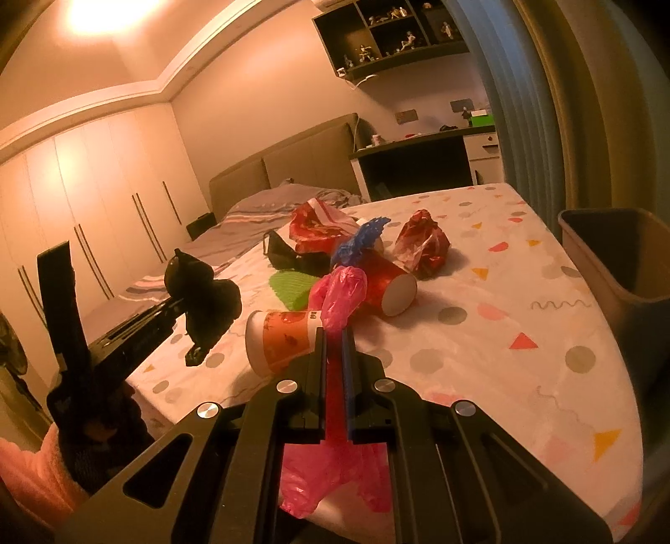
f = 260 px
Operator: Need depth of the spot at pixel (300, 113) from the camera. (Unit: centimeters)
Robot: 192.7 centimeters
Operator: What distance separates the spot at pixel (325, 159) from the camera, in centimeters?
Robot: 183.8 centimeters
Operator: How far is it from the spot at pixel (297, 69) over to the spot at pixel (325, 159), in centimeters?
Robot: 93.3 centimeters
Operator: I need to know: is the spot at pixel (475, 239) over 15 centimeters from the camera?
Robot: Yep
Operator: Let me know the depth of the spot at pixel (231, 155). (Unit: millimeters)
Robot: 2421 millimeters
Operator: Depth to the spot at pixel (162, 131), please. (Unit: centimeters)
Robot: 229.5 centimeters
